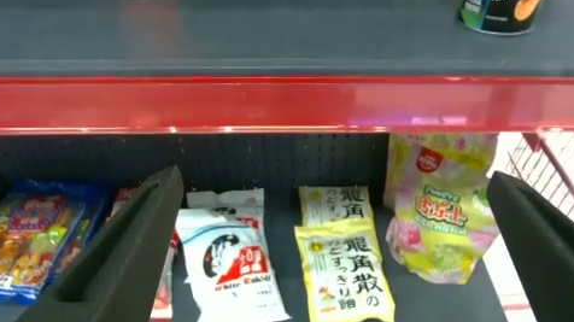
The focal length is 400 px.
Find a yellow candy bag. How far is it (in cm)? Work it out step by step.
Location: (347, 287)
Edges: (304, 281), (381, 269)
Size in pixels = √((381 − 304)² + (281 − 269)²) = 78 px
Real size ≈ 11.6 cm
Depth = focal length × real size / size in pixels = 400 × 11.6 / 78 = 59.5 cm
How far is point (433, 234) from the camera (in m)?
0.556
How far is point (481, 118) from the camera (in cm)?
28.5
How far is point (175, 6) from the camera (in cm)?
36.0
